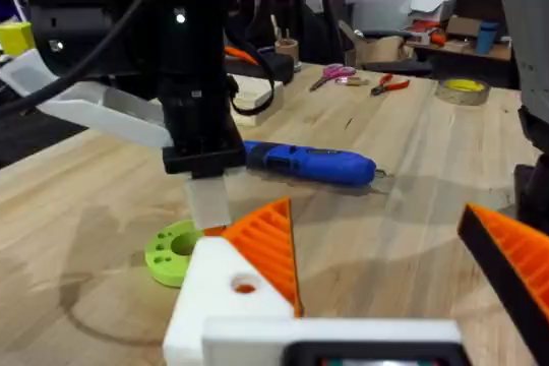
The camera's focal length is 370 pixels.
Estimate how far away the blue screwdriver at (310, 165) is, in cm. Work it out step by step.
True size: about 4.5 cm
Endpoints: (309, 179), (313, 147)
Apparent size = sqrt((313 - 309)^2 + (179 - 147)^2) = 32 px
Distance = focal length * true size / apparent size = 370 * 4.5 / 32 = 52.0 cm
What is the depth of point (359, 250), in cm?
41.1
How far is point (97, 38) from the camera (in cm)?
23.1
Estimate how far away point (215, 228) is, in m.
0.339
